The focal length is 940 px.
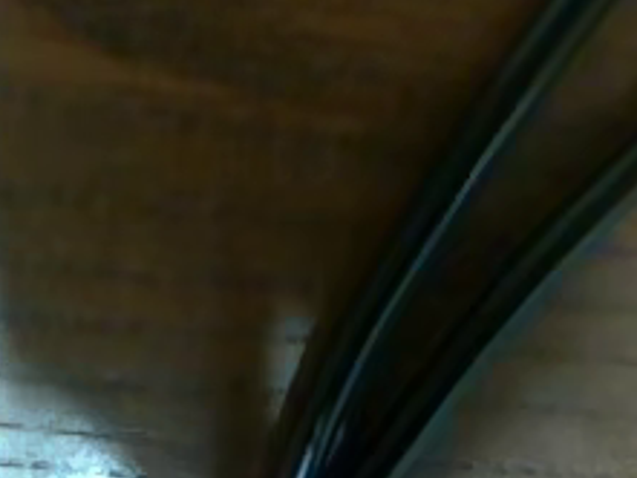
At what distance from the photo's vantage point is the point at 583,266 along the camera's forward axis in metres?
0.081

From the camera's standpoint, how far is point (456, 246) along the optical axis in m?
0.079

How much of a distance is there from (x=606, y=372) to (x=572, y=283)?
0.033ft

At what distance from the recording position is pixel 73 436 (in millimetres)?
85

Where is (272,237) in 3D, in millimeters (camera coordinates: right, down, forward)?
(-4, 0, 78)

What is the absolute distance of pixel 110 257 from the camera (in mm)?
78

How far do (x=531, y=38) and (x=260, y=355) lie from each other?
0.113 ft

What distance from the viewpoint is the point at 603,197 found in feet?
0.254

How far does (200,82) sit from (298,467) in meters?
0.036

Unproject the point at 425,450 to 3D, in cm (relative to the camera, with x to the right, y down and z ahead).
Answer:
(1.0, 2.0, 8.7)

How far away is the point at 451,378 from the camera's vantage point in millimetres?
83

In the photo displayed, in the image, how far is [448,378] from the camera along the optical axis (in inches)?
3.26

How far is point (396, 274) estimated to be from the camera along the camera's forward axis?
79 millimetres

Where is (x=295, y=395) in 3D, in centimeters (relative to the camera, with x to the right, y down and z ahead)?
(-0.2, 1.4, 8.4)

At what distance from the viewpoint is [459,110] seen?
0.075 meters

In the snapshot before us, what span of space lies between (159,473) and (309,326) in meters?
0.021

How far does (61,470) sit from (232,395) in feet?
0.060

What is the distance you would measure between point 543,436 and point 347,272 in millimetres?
26
